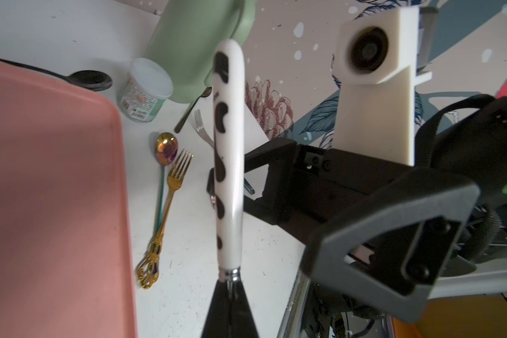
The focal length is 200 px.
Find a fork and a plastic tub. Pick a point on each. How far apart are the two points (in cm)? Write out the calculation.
Fork: pixel (148, 267), depth ≈ 24.7 cm
Plastic tub: pixel (148, 90), depth ≈ 30.4 cm
Difference across the image ≈ 22.8 cm
Depth difference = 30.4 - 24.7 = 5.7 cm
Straight-line distance = √(difference across the image² + depth difference²) = √(22.8² + 5.7²) = 23.5 cm
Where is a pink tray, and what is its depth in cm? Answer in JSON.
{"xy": [41, 277], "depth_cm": 18.5}
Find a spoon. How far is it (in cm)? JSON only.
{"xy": [90, 79], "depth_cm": 31.1}
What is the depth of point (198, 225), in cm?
32.9
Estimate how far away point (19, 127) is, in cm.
22.6
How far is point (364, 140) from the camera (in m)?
0.13
